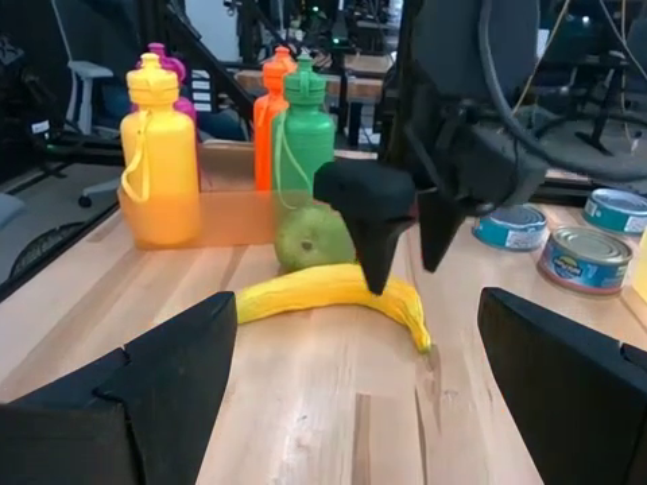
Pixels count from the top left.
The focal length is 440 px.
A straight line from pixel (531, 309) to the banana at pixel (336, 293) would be 30.9 centimeters long.
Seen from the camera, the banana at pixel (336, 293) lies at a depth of 39.7 centimeters.
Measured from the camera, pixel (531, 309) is 9.2 centimeters away.
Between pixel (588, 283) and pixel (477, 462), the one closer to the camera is pixel (477, 462).
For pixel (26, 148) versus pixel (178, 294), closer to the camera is pixel (178, 294).
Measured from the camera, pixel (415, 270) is 47.5 centimeters away.
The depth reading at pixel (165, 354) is 7.2 centimeters.
